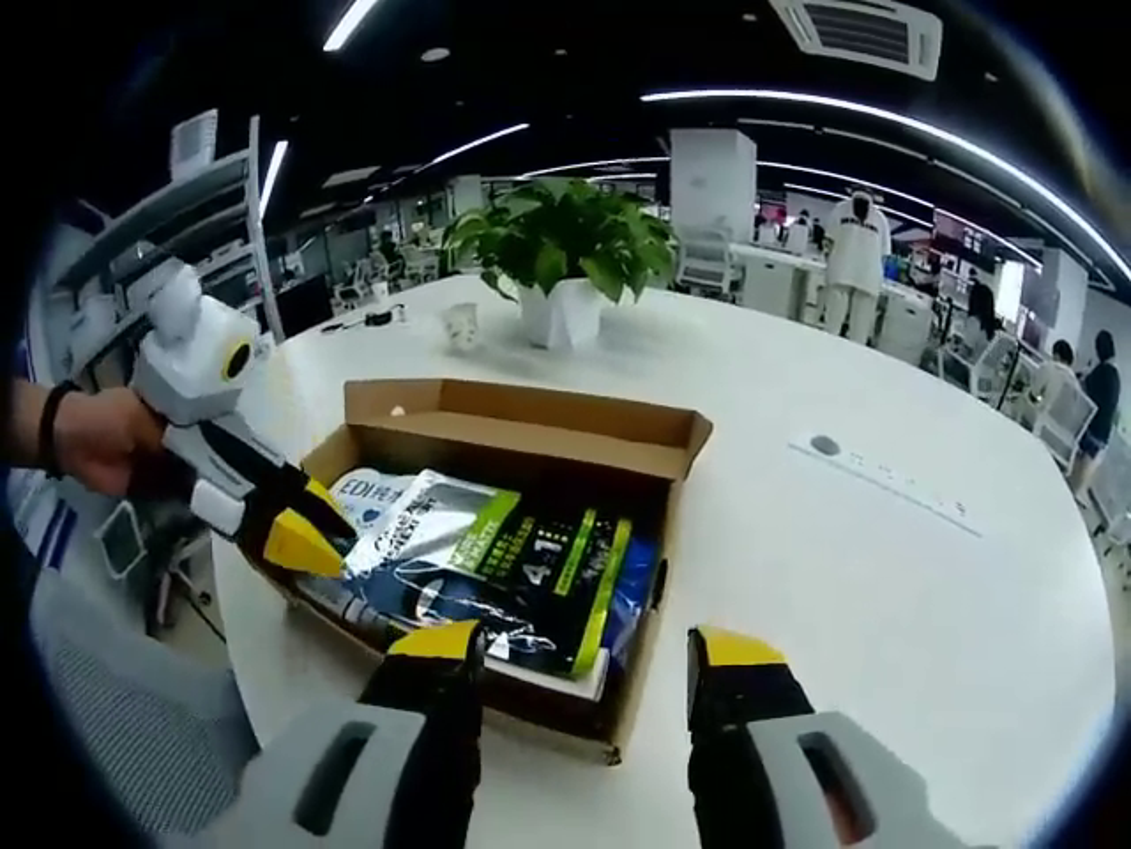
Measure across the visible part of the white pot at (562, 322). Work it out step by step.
True size ≈ 13.7 cm
Opposite edges: (524, 321), (601, 308)
Size in the image = sqrt((601 - 524)^2 + (321 - 308)^2) = 78 px
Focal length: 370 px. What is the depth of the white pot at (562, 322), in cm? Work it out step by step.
Depth = focal length * true size / size in the image = 370 * 13.7 / 78 = 65.0 cm
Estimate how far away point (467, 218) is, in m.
0.492
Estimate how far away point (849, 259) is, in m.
1.700
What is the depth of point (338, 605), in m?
0.205
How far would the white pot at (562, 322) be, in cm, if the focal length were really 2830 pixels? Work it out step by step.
Depth = focal length * true size / size in the image = 2830 * 13.7 / 78 = 497.1 cm
